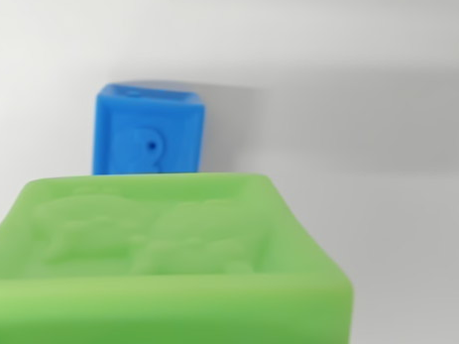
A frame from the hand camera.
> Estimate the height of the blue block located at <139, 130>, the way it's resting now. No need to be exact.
around 2 in
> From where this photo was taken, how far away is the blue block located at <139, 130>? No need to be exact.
around 10 in
